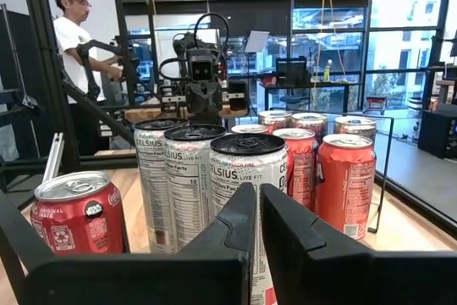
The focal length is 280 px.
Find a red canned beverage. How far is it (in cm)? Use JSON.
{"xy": [299, 136], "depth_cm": 33.5}
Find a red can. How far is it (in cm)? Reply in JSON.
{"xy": [77, 210], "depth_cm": 20.3}
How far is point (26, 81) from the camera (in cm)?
316.7
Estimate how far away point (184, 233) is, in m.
0.234
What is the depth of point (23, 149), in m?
3.111
